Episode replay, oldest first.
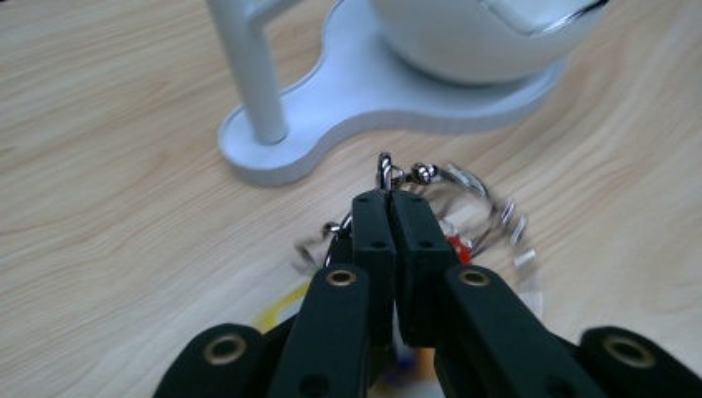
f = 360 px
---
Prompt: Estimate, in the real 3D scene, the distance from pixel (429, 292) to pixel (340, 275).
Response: 2.1 cm

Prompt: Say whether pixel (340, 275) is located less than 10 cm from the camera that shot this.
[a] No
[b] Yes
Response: [b] Yes

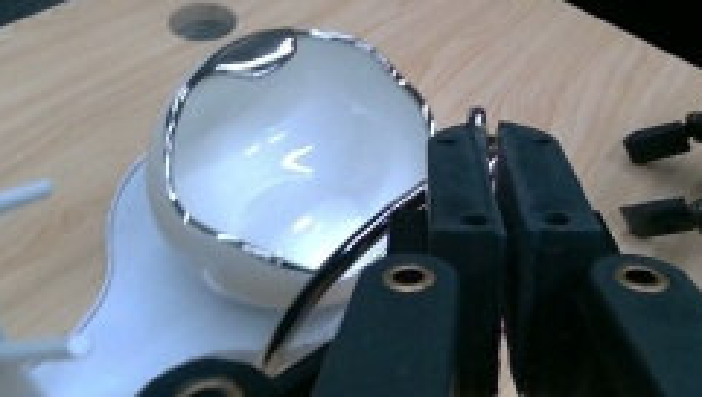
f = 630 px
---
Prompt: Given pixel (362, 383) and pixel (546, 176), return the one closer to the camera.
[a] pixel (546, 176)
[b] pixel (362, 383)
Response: [b] pixel (362, 383)

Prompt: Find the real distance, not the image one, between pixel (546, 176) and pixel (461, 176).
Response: 1.3 cm

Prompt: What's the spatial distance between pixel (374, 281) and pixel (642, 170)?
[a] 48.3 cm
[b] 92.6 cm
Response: [a] 48.3 cm

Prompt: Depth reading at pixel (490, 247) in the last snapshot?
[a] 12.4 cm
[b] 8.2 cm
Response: [b] 8.2 cm

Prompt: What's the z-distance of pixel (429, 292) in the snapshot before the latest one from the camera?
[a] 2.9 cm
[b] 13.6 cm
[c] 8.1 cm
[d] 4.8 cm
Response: [c] 8.1 cm

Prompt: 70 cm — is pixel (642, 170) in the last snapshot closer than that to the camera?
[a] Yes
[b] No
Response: [a] Yes

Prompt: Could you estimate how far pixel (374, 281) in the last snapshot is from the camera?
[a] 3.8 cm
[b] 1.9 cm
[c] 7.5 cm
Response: [c] 7.5 cm

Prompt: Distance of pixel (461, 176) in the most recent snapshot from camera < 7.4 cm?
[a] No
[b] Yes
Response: [a] No

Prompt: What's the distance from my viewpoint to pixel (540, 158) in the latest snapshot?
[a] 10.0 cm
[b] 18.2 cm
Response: [a] 10.0 cm

